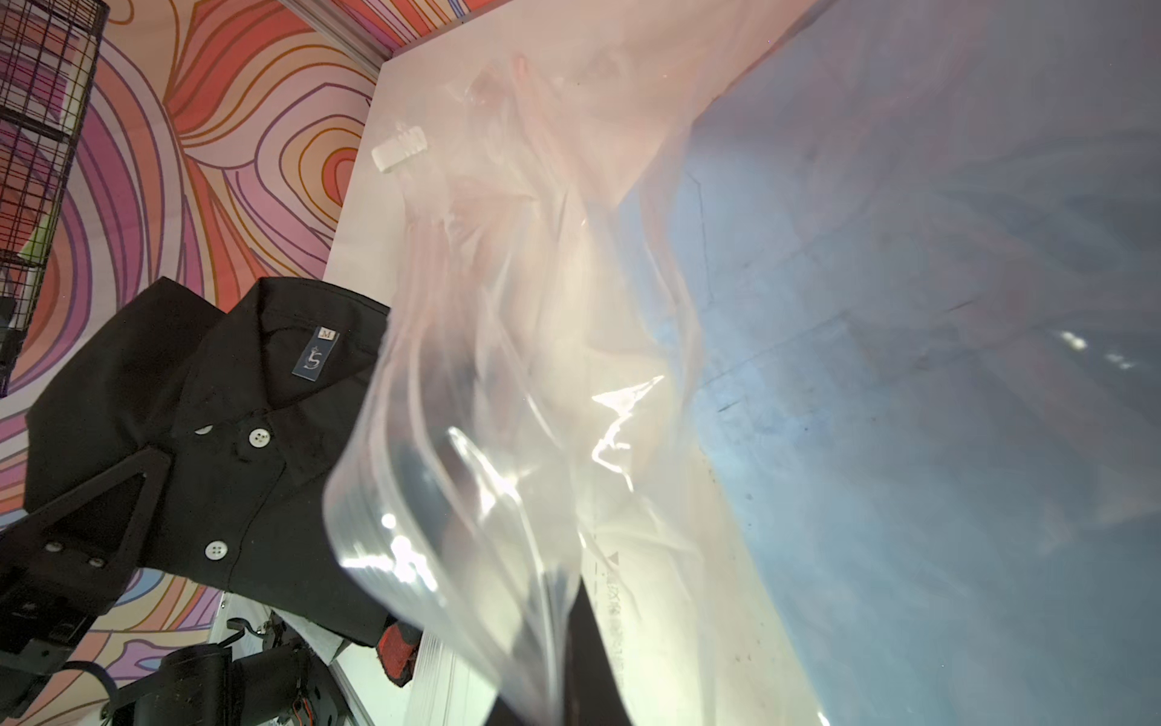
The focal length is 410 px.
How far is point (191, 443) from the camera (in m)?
0.274
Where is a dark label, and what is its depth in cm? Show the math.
Pixel: (316, 356)
Edge pixels: (303, 378), (328, 328)
Apparent span = √((328 − 303)² + (378 − 328)²) = 56 px
Physical span ≈ 4.1 cm
Distance from the camera = focal length × physical span / apparent span = 410 × 4.1 / 56 = 30.0 cm
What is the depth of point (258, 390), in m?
0.289
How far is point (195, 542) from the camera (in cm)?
26.6
